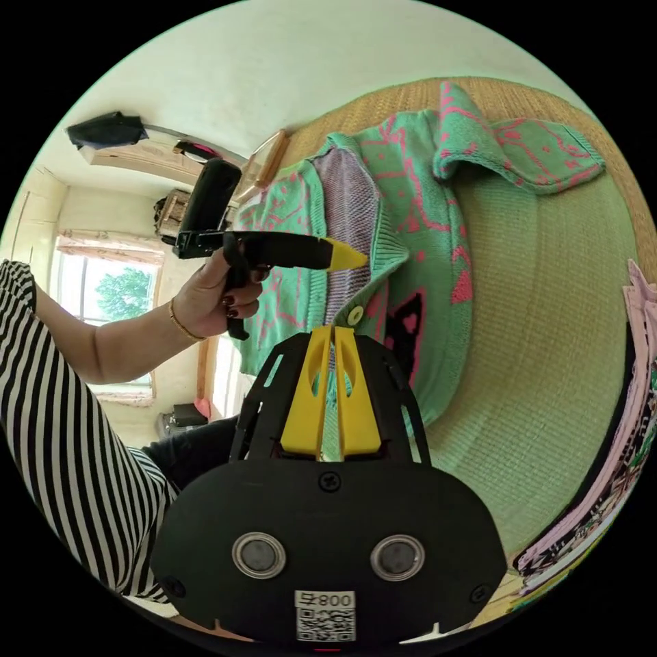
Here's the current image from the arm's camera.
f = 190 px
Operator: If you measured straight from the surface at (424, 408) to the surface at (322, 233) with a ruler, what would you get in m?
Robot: 0.430 m
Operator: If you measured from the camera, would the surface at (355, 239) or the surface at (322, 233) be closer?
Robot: the surface at (355, 239)
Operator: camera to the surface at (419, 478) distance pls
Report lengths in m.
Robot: 0.044 m
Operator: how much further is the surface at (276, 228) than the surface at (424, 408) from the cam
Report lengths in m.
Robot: 0.306 m
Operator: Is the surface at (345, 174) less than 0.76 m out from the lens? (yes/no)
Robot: yes
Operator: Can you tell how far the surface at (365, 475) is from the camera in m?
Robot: 0.046 m
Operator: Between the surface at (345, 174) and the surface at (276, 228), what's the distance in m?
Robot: 0.300 m
